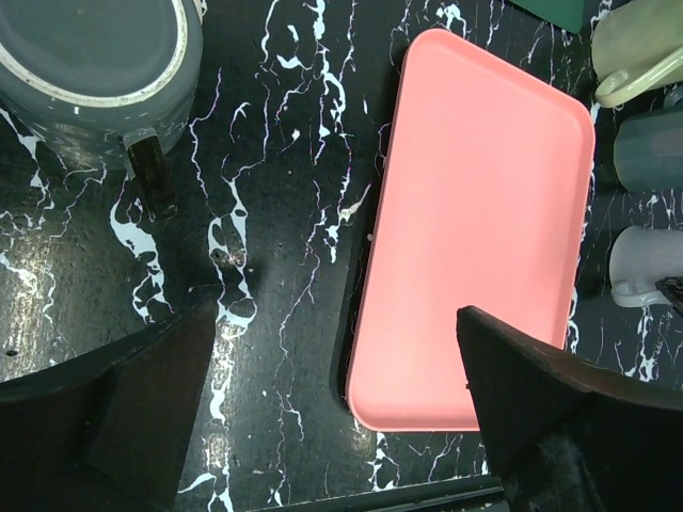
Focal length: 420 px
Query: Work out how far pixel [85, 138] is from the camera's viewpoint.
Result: About 17.3 cm
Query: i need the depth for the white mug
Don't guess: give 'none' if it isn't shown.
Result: About 40.7 cm
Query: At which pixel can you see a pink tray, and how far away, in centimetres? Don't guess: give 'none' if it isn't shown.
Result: [480, 213], 35.2 cm
